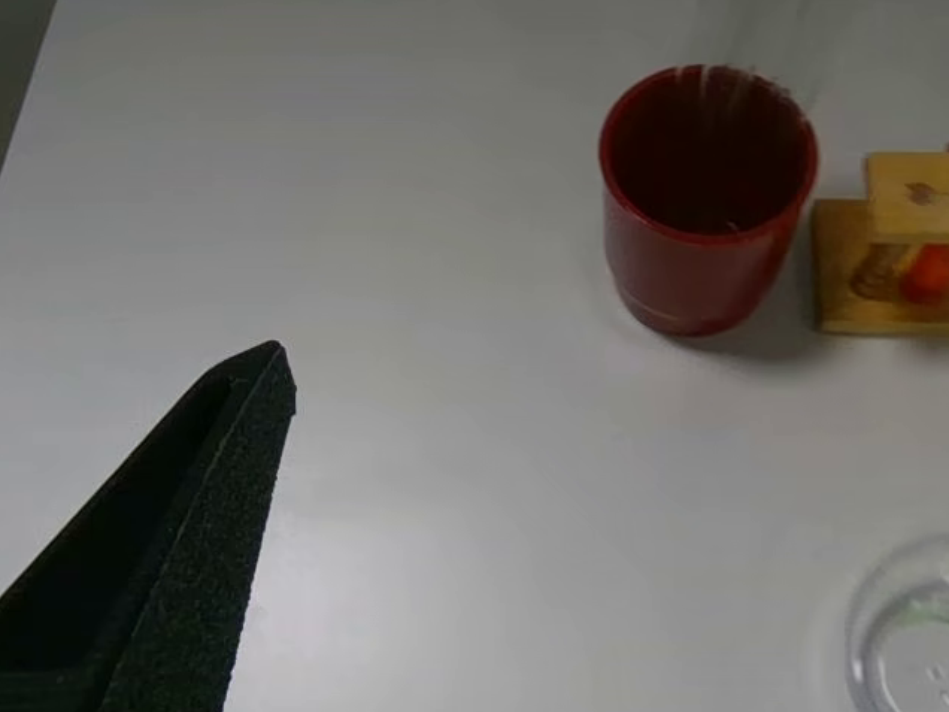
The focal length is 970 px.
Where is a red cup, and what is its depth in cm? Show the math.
Position in the image: (708, 150)
Edge pixels: (708, 70), (708, 333)
Apparent size = 333 - 70 = 263 px
Physical size: about 10.5 cm
Distance from the camera = focal length * physical size / apparent size = 970 * 10.5 / 263 = 38.7 cm
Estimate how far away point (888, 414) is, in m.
0.412
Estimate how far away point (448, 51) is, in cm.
49.5
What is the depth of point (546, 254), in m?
0.446
